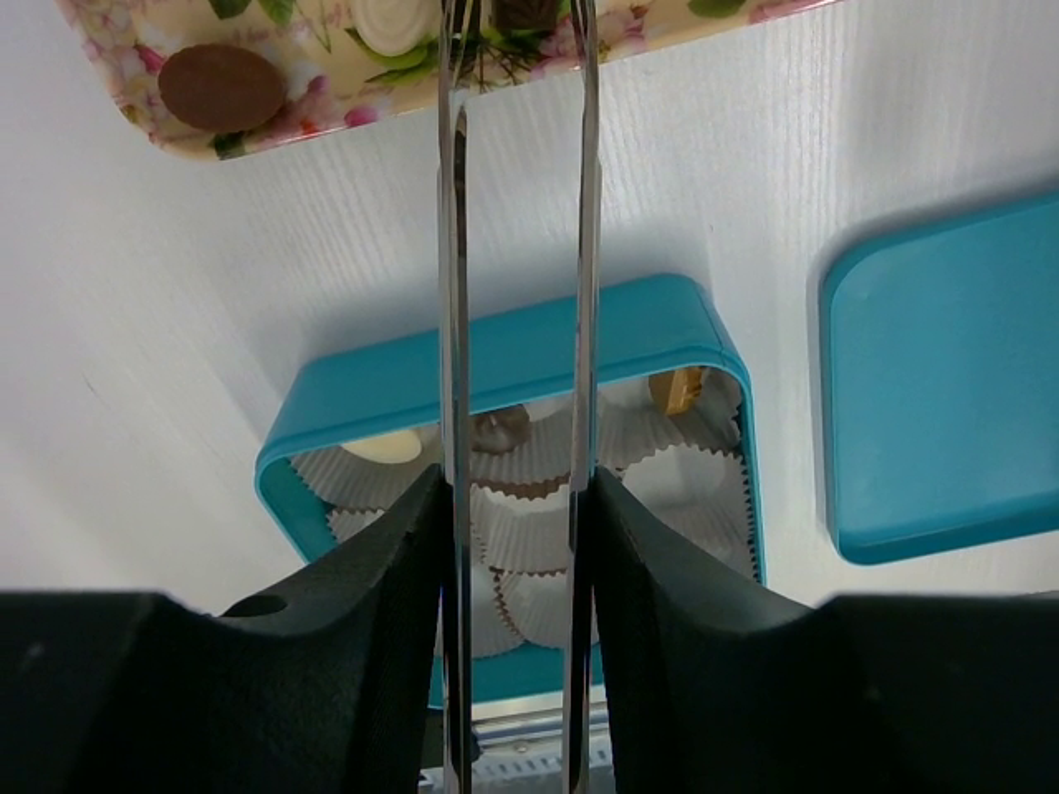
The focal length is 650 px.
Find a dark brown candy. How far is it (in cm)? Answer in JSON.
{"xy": [222, 90], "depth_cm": 19.3}
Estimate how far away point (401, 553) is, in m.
0.092
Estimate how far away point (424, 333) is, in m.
0.268
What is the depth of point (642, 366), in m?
0.211
